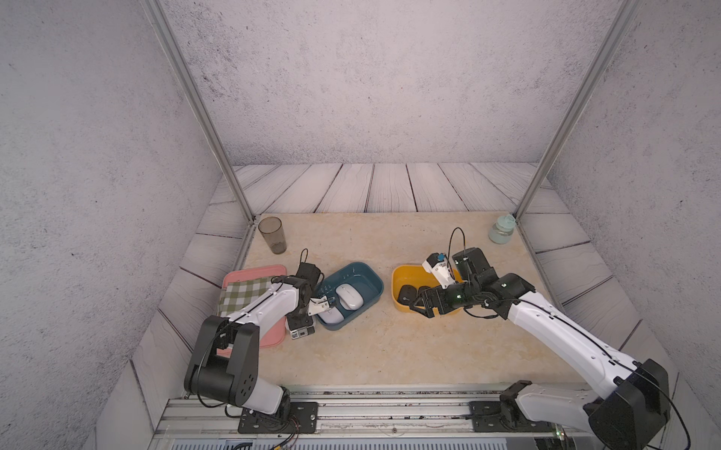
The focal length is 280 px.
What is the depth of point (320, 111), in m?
0.936
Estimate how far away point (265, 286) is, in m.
0.993
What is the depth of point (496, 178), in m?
1.136
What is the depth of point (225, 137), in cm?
99.5
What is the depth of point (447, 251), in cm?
70.6
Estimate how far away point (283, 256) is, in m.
1.109
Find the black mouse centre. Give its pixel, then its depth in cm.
(407, 294), 96.0 cm
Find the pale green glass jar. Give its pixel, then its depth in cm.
(500, 233), 109.1 cm
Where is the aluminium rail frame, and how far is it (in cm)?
(399, 419), 75.5 cm
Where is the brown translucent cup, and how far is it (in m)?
(270, 228), 1.025 m
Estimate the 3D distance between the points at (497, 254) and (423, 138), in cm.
52.9
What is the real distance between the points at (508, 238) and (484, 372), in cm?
54.5
